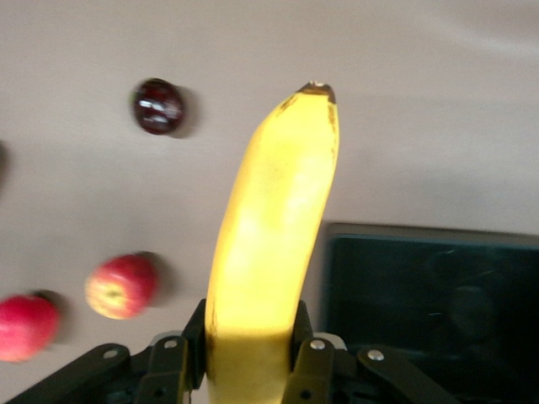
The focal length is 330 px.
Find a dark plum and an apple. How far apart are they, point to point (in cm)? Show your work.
Dark plum: pixel (157, 106), depth ~ 34.9 cm
Apple: pixel (120, 285), depth ~ 36.6 cm
Gap across the image ~ 20.3 cm
Depth gap = 36.6 - 34.9 = 1.7 cm
Distance = sqrt(gap across the image**2 + depth gap**2) = sqrt(20.3**2 + 1.7**2) = 20.4 cm
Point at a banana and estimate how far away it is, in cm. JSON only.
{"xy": [274, 244], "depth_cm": 11.4}
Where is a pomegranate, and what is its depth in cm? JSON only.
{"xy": [25, 325], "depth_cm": 38.7}
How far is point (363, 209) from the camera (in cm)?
40.0
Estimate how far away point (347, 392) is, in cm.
10.6
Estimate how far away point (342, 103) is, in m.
0.385
